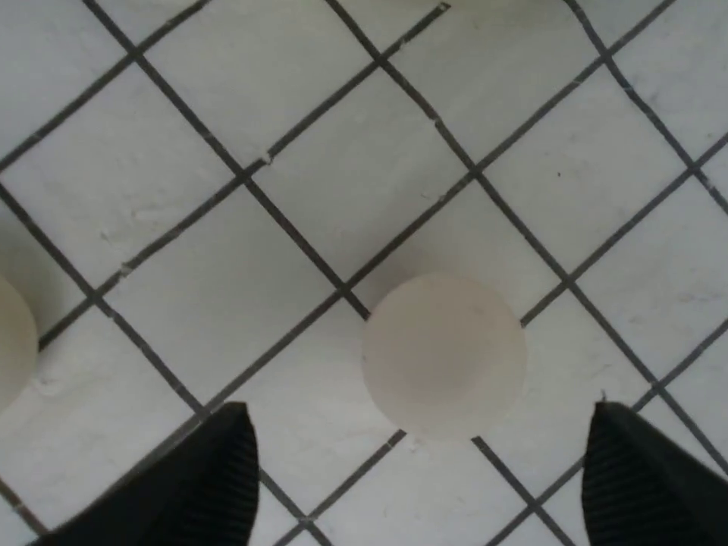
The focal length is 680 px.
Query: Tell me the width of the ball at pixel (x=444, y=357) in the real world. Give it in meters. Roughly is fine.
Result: ~0.04 meters
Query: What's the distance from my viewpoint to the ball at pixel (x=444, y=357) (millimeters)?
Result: ~153 millimeters
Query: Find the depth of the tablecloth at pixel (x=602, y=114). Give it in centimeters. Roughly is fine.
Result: ~19 centimeters
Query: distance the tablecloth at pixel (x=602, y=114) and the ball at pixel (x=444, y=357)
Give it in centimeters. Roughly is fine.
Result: ~9 centimeters
